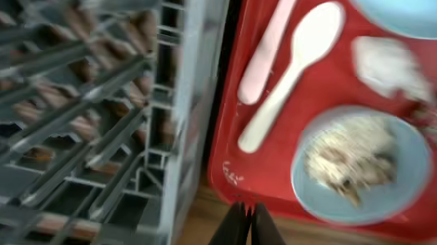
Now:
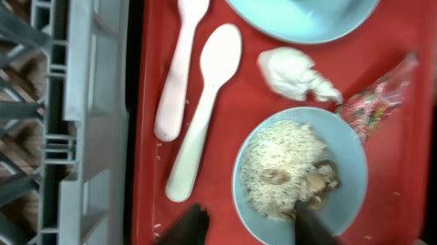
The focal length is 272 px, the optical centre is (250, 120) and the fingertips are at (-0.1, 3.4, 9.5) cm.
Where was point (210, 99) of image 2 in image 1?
[293, 76]
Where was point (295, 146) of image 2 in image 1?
[363, 134]
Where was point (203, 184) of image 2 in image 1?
[270, 143]
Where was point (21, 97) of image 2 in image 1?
[136, 47]
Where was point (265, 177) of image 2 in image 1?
[325, 153]
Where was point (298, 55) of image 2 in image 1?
[397, 53]
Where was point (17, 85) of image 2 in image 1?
[132, 34]
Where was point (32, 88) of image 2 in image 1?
[144, 38]
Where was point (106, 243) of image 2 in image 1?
[190, 179]
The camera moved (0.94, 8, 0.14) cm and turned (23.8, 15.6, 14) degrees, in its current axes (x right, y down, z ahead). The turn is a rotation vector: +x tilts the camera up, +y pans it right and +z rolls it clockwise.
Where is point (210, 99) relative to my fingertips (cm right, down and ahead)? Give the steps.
In image 1: (293, 76)
Lens distortion: small
Without the rotation = (293, 76) rotated by (-23.8, -15.6, -14) degrees = (220, 190)
Disparity in y = 190 - 99 = 91 px
Pixels from centre = 190 - 120 = 70 px
Depth = (focal length * move down - pixels from centre * move ahead) / disparity = (272 * 8 - 70 * 0.14) / 91 = (2176 - 9.8) / 91 = 2166.2 / 91 = 23.8 cm
Right of the camera = (x - centre x) * depth / focal length = (210 - 250) * 23.8 / 272 = -3.5 cm
Down from the camera = (y - centre y) * depth / focal length = (99 - 120) * 23.8 / 272 = -1.8 cm
From the fingertips = (right, down, depth) - fingertips = (-3.5, -1.8, 23.8) - (-0.1, 3.4, 9.5) = (-3.4, -5.2, 14.3) cm
Would the fingertips close on that exact spot? no
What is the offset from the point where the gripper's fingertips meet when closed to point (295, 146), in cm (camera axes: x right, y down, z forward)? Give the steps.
In image 1: (363, 134)
Lens distortion: small
Without the rotation = (363, 134) rotated by (-23.8, -15.6, -14) degrees = (303, 230)
Disparity in y = 230 - 146 = 84 px
Pixels from centre = 230 - 120 = 110 px
Depth = (focal length * move down - pixels from centre * move ahead) / disparity = (272 * 8 - 110 * 0.14) / 84 = (2176 - 15.4) / 84 = 2160.6 / 84 = 25.7 cm
Right of the camera = (x - centre x) * depth / focal length = (295 - 250) * 25.7 / 272 = 4.3 cm
Down from the camera = (y - centre y) * depth / focal length = (146 - 120) * 25.7 / 272 = 2.5 cm
From the fingertips = (right, down, depth) - fingertips = (4.3, 2.5, 25.7) - (-0.1, 3.4, 9.5) = (4.4, -0.9, 16.2) cm
Would the fingertips close on that exact spot? no
